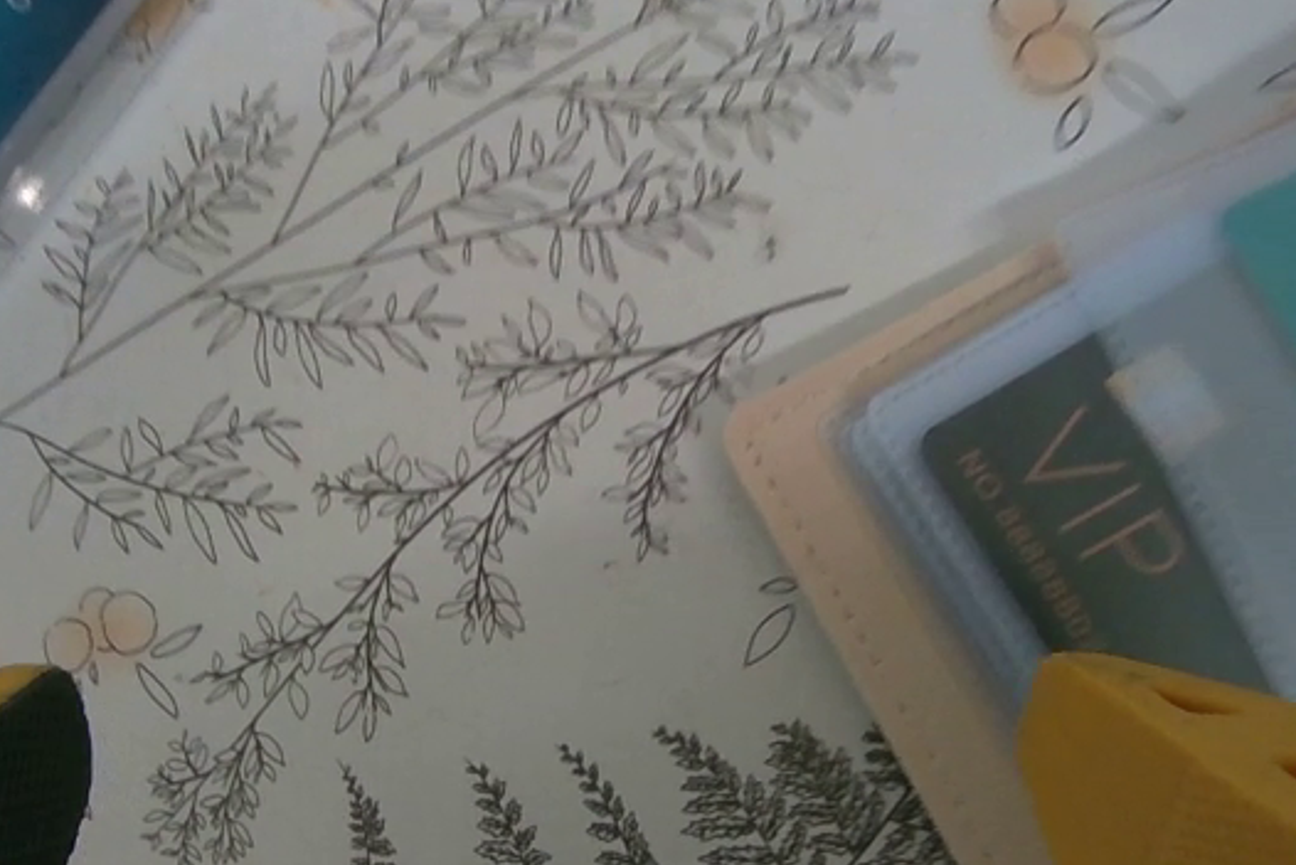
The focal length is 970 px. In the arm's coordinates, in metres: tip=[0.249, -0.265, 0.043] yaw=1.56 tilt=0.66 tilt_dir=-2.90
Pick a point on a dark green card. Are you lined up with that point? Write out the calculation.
Dark green card: pixel (1058, 484)
Spot straight below the gripper: (601, 663)
Error right in the image ~ 0.055 m
Error up in the image ~ 0.022 m
Image right, in the arm's axes = (cos(yaw), sin(yaw)) = (cos(1.56), sin(1.56)) = (0.011, 1.000)
Image up, in the arm's axes = (-sin(yaw), cos(yaw)) = (-1.000, 0.011)
Move = error right * image right + error up * image up = 0.055 * (0.011, 1.000) + 0.022 * (-1.000, 0.011) = (-0.021, 0.055) m
Goal = tip + move = (0.249, -0.265) + (-0.021, 0.055) = (0.228, -0.210) m
Distance to move = sqrt((-0.021)**2 + 0.055**2) = 0.059 m
Lined up (within 0.02 m)? 0.059 >= 0.02, so no
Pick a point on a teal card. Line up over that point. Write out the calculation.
Teal card: pixel (1275, 230)
Spot straight below the gripper: (601, 663)
Error right in the image ~ 0.078 m
Error up in the image ~ 0.049 m
Image right, in the arm's axes = (cos(yaw), sin(yaw)) = (cos(1.56), sin(1.56)) = (0.011, 1.000)
Image up, in the arm's axes = (-sin(yaw), cos(yaw)) = (-1.000, 0.011)
Move = error right * image right + error up * image up = 0.078 * (0.011, 1.000) + 0.049 * (-1.000, 0.011) = (-0.048, 0.079) m
Goal = tip + move = (0.249, -0.265) + (-0.048, 0.079) = (0.201, -0.186) m
Distance to move = sqrt((-0.048)**2 + 0.079**2) = 0.092 m
Lined up to begin with (within 0.02 m)? 0.092 >= 0.02, so no
